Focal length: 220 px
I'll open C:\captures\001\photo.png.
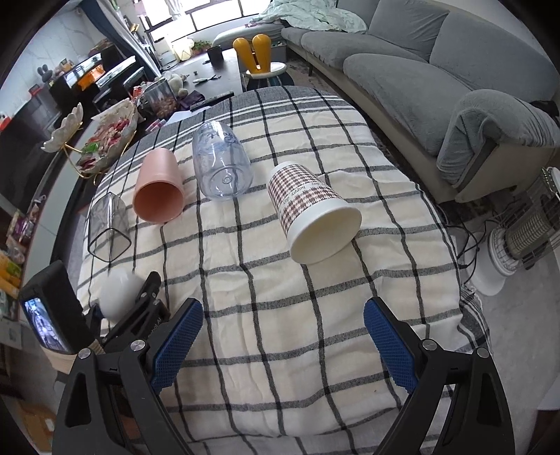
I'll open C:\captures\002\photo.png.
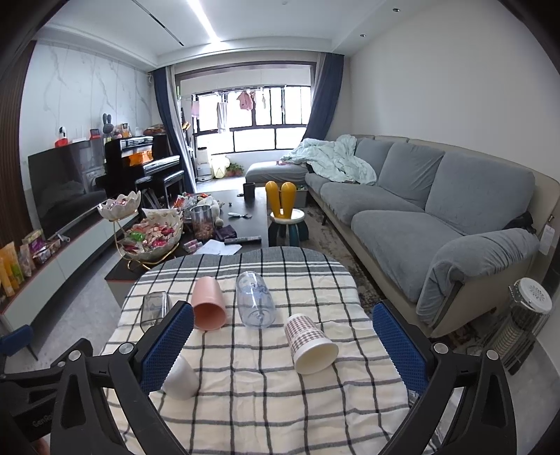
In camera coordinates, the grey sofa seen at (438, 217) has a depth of 112.2 centimetres.
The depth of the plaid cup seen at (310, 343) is 29.0 centimetres.
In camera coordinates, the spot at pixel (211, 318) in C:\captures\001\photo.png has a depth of 21.0 centimetres.
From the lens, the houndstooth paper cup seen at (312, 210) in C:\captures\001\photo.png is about 17.0 centimetres away.
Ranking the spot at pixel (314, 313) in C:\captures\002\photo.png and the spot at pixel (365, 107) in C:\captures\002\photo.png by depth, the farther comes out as the spot at pixel (365, 107) in C:\captures\002\photo.png.
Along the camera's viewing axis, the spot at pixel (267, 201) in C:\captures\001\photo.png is 26.3 centimetres out.
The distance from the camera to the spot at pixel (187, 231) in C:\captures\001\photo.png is 26.3 centimetres.
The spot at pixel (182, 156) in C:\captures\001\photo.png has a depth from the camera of 33.6 centimetres.
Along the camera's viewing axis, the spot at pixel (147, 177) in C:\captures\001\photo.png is 22.4 centimetres out.
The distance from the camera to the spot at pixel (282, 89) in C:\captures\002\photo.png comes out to 376.0 centimetres.
